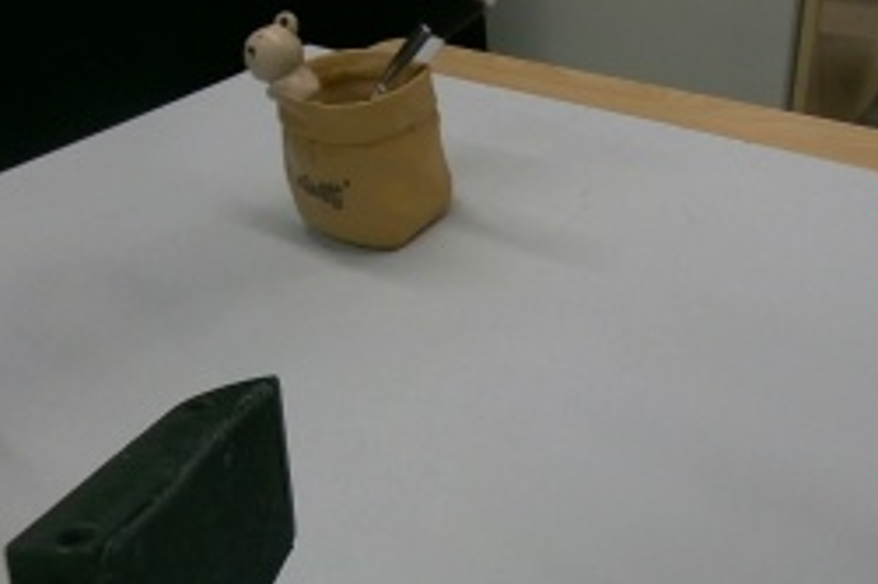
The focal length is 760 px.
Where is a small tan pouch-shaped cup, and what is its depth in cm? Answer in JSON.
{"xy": [362, 145], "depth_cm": 34.8}
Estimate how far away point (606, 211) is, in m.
0.40
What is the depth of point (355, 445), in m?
0.28
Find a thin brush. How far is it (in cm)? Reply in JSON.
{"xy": [470, 5], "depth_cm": 33.7}
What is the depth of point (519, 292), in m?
0.35
